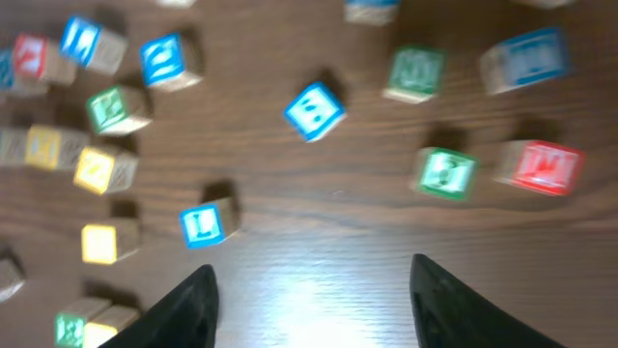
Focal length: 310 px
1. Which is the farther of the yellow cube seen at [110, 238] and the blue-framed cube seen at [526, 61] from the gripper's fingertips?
the yellow cube
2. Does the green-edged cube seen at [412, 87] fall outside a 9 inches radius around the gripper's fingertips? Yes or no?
no
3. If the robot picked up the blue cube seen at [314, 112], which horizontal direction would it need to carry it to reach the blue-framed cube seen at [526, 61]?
right
